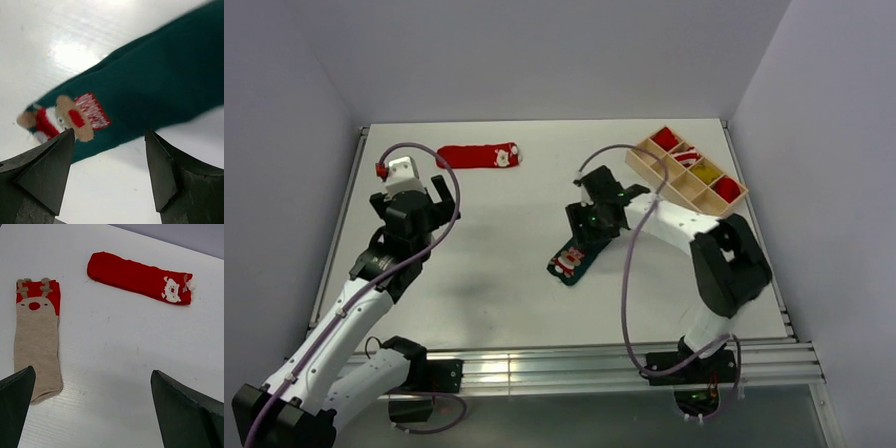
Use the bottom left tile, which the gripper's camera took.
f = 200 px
The forward distance from the fingertips along the gripper's axis to the red sock near 140,277 is 0.332 metres.
The approach-axis offset between the TCP and the beige reindeer sock near 37,343 is 0.158 metres.
The lateral correction needed for the beige reindeer sock near 37,343 is to the left.
